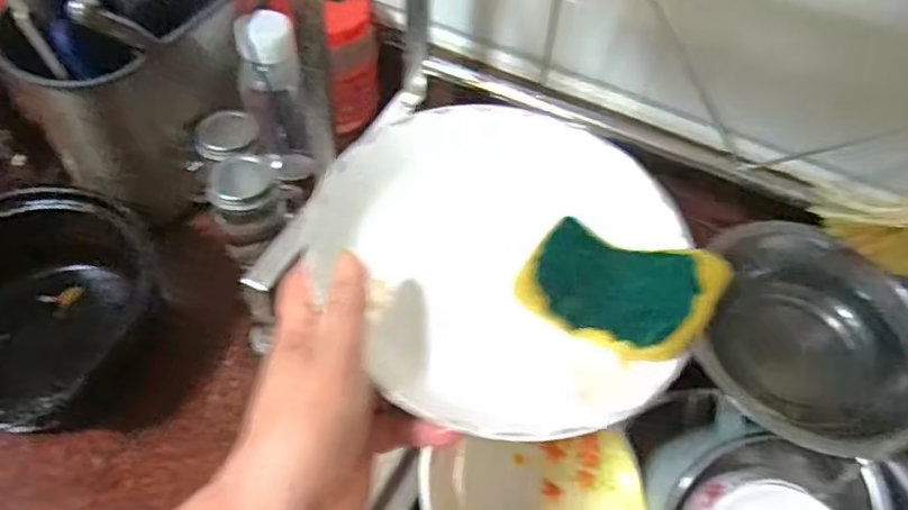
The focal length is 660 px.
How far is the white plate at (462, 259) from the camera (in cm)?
35.2
